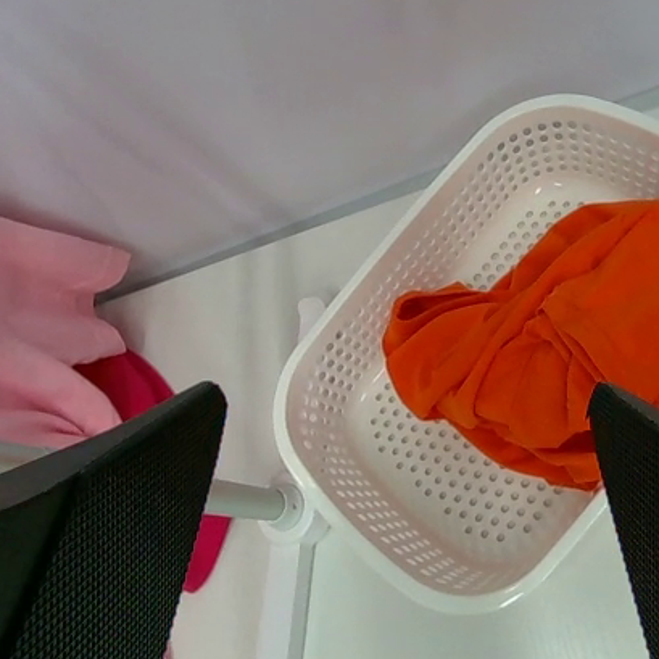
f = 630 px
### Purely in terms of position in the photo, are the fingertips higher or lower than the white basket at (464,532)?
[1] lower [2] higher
[2]

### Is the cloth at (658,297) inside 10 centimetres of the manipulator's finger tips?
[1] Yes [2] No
[2]

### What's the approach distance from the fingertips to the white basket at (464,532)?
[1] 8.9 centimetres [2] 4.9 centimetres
[1]

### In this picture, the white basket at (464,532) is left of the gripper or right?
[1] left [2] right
[2]

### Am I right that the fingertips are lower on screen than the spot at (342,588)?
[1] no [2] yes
[1]

